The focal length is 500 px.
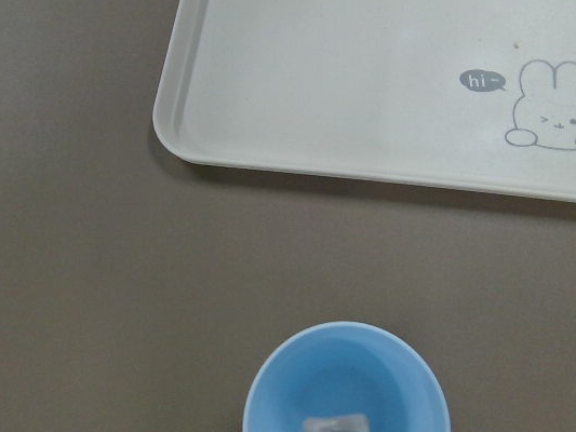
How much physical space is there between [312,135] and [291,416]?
0.539 ft

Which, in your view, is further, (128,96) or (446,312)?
(128,96)

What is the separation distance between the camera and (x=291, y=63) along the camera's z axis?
33.0cm

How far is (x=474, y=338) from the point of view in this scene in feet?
0.882

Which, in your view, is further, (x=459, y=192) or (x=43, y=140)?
(x=43, y=140)

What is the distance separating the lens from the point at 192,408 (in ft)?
0.882

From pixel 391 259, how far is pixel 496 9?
0.188m

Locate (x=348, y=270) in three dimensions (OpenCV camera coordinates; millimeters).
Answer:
(35, 31, 286)

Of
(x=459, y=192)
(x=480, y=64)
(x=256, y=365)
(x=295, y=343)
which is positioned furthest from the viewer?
(x=480, y=64)

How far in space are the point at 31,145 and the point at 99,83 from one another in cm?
6.0

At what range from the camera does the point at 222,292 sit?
11.32 inches

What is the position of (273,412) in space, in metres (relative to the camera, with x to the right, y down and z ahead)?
(-0.006, 0.088, 0.223)

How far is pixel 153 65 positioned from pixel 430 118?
7.31 inches

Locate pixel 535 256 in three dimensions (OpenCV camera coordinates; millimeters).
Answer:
(140, 23, 280)

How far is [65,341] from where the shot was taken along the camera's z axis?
285 millimetres

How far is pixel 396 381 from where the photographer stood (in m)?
0.222

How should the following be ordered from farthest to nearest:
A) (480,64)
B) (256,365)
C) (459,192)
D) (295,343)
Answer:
(480,64)
(459,192)
(256,365)
(295,343)

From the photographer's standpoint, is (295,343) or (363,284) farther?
(363,284)

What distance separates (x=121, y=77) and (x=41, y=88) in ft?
0.180

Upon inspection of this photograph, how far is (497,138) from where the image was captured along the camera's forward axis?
303 millimetres

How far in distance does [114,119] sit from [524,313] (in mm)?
275

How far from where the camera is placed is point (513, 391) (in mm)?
259

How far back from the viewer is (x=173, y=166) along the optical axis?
0.314 metres
